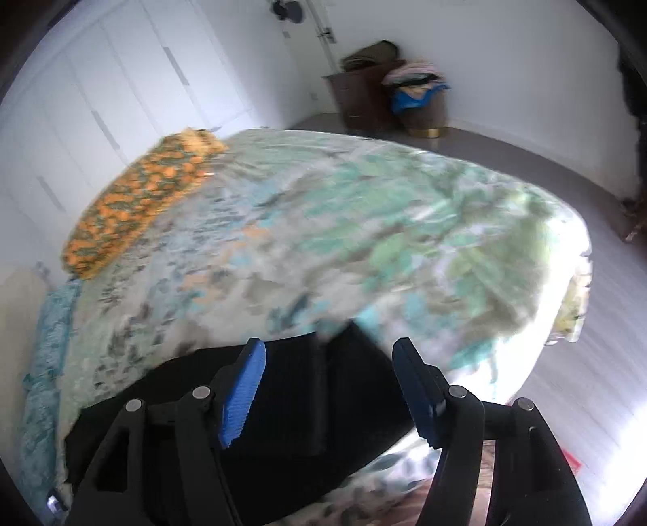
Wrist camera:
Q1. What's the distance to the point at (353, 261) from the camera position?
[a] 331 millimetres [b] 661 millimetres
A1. [a] 331 millimetres

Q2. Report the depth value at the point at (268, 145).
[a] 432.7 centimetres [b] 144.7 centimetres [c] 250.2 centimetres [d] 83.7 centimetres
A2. [d] 83.7 centimetres

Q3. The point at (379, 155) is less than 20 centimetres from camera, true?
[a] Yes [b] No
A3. [b] No

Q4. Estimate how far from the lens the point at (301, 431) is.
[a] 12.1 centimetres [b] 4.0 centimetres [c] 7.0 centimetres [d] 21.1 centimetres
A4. [d] 21.1 centimetres

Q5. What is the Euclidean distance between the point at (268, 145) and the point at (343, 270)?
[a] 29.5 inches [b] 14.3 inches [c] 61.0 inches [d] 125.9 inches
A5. [a] 29.5 inches

